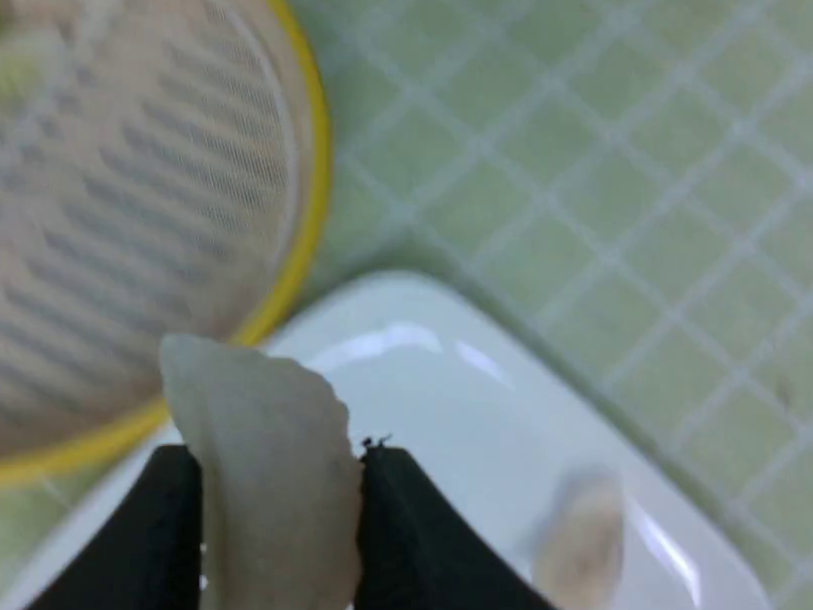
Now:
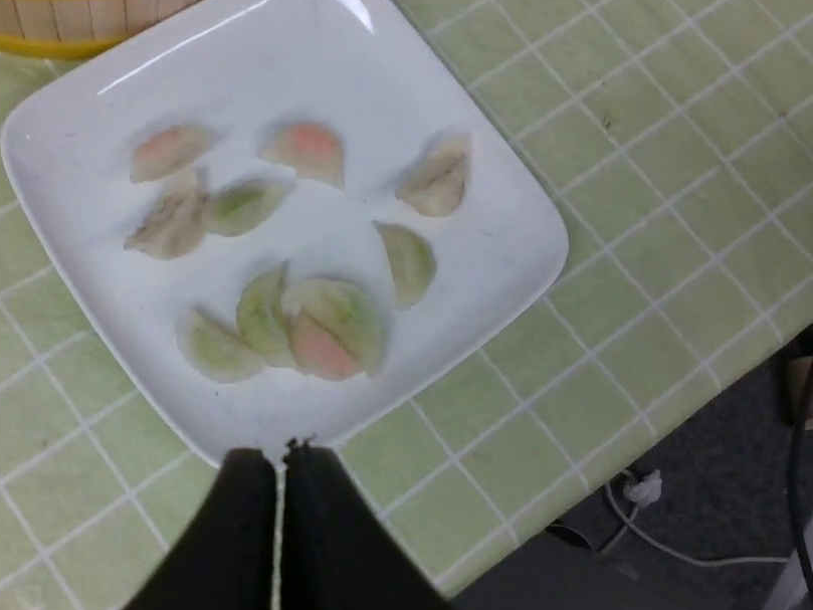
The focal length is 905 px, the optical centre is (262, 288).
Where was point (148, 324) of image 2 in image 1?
out of view
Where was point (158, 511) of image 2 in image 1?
out of view
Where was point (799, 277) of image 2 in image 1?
out of view
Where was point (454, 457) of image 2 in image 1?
out of view
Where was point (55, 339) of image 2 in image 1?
out of view
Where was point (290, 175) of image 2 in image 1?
hidden
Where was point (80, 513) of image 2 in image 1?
out of view
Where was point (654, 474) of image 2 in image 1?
hidden
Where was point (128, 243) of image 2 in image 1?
out of view
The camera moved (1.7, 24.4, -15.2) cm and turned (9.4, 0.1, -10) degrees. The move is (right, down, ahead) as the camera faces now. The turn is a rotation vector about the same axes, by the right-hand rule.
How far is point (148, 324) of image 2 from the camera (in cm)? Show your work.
Match in image 1: out of view, so can't triangulate
Depth ≈ 45.5 cm
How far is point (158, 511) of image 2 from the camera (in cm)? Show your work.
Match in image 1: out of view, so can't triangulate
Depth ≈ 43.6 cm
